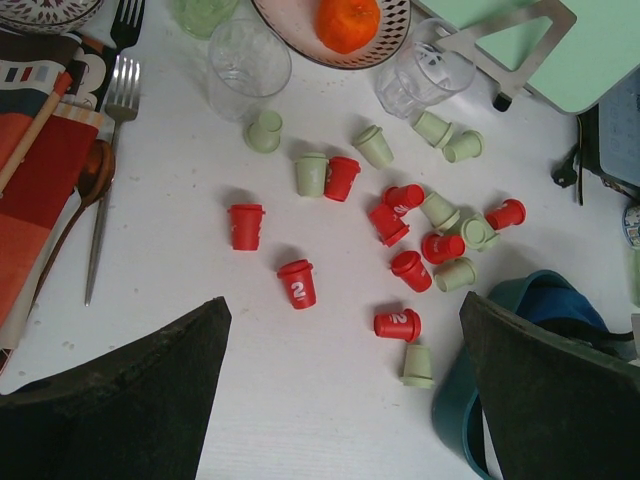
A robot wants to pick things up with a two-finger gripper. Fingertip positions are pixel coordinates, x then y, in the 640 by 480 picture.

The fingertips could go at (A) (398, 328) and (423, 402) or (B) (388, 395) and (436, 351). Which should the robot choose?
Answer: B

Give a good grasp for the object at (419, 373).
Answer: [[386, 395], [434, 337]]

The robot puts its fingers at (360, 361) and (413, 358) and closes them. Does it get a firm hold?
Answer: No

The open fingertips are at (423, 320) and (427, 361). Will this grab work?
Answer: No

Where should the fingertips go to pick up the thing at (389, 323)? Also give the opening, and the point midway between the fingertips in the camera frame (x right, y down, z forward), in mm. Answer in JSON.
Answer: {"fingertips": [[390, 300], [390, 349]], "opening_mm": 53, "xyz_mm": [77, 92, 431]}

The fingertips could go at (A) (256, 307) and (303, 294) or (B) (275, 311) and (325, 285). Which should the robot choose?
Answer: B

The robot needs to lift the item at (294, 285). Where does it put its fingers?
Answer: [[271, 292], [317, 279]]

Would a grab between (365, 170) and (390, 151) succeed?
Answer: Yes

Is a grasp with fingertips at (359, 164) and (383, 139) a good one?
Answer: Yes

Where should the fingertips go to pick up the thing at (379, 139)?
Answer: [[358, 167], [384, 133]]

